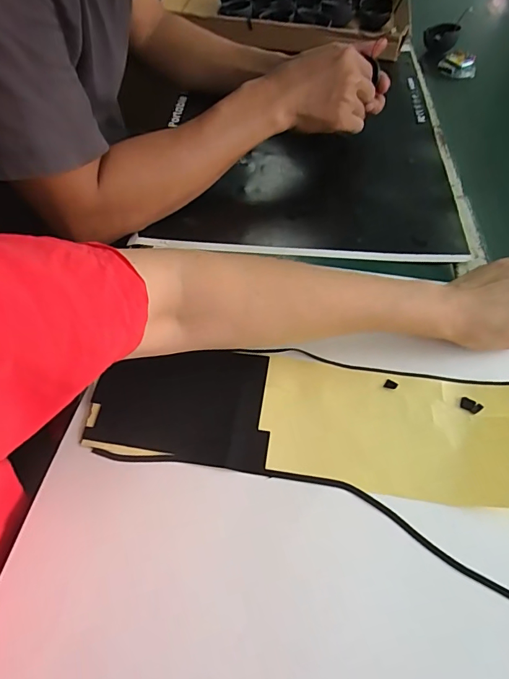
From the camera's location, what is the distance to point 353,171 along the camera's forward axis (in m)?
0.594

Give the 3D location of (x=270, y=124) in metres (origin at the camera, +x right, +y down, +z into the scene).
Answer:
(0.018, -0.241, 0.484)

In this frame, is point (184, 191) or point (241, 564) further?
point (184, 191)

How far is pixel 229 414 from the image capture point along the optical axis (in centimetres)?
34.6

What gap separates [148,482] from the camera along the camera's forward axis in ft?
1.063

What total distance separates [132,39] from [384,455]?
64.3cm

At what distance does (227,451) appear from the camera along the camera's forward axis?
13.05 inches

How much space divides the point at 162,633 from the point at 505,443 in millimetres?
283

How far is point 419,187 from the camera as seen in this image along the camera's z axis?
547 millimetres

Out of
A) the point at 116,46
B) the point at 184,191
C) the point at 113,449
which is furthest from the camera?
the point at 116,46

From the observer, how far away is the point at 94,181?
414mm

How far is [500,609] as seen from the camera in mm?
277

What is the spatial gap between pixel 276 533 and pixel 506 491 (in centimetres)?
16.8

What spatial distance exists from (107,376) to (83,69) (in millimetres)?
314

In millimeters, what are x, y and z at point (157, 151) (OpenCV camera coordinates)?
(-98, -190, 437)

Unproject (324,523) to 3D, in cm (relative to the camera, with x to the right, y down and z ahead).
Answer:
(5.0, 13.2, 31.2)

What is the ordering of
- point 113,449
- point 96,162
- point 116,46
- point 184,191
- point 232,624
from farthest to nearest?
point 116,46 → point 184,191 → point 96,162 → point 113,449 → point 232,624

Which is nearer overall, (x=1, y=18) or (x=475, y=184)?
(x=1, y=18)

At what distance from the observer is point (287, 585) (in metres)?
0.298

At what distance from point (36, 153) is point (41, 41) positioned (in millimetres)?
88

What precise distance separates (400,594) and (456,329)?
20.7 cm

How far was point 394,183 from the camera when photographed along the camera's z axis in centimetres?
56.1

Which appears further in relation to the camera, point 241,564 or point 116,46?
point 116,46
